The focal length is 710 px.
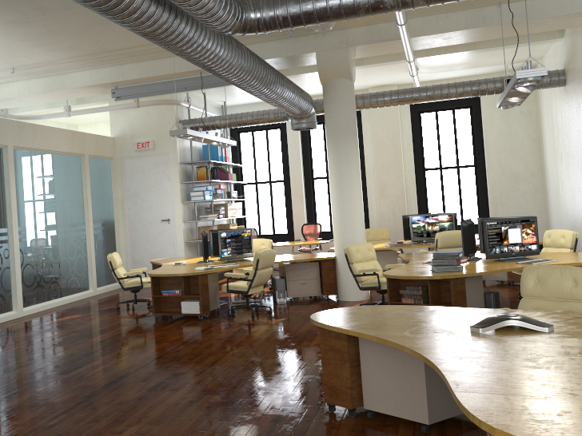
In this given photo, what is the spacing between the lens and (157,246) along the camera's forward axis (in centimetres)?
1602

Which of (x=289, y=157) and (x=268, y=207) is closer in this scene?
(x=289, y=157)

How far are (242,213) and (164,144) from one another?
4.33 meters

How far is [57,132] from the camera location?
44.1 feet

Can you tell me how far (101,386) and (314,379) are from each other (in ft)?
6.72

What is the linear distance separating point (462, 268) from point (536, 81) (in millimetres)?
2311

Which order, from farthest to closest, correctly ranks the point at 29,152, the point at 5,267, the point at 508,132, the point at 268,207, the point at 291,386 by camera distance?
the point at 268,207 → the point at 508,132 → the point at 29,152 → the point at 5,267 → the point at 291,386

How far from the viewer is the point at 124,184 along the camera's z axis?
16.1 m

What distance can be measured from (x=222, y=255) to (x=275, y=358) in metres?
4.33

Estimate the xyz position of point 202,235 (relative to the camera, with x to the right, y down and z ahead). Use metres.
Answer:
(-1.50, 0.31, 12.12)

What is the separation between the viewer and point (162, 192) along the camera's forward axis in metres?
16.0

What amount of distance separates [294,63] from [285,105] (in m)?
0.98

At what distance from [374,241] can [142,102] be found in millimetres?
5901

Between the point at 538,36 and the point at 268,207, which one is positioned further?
the point at 268,207

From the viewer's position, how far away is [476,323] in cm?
544

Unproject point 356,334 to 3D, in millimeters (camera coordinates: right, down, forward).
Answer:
(442, 816, 5234)

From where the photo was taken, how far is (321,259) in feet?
40.8

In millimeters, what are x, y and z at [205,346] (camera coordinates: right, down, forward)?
(-1037, 1572, 8713)

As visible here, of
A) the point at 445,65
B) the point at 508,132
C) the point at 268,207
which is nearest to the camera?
the point at 445,65

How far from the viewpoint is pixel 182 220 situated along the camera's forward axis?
1589cm

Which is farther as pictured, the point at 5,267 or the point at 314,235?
the point at 314,235

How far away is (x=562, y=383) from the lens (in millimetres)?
3709

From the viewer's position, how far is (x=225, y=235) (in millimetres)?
12141
